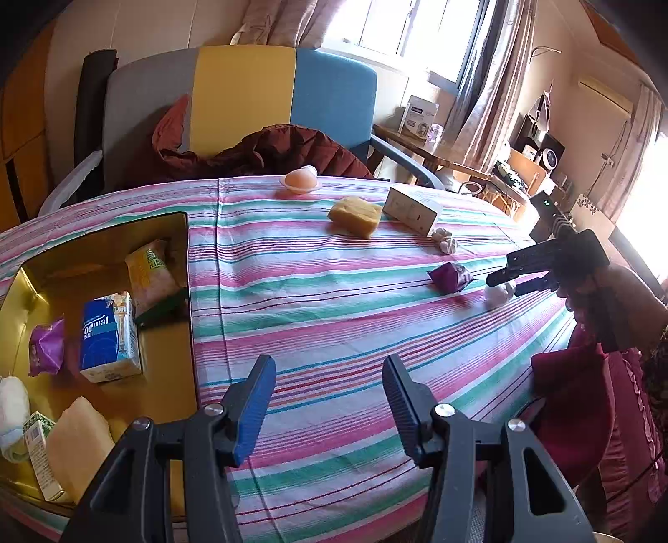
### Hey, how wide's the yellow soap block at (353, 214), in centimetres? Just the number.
7.0

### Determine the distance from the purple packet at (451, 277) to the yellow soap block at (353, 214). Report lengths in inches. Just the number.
6.4

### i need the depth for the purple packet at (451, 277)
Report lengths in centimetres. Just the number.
31.4

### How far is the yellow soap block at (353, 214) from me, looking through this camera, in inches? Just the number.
13.9

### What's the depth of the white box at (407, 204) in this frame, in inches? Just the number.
16.5

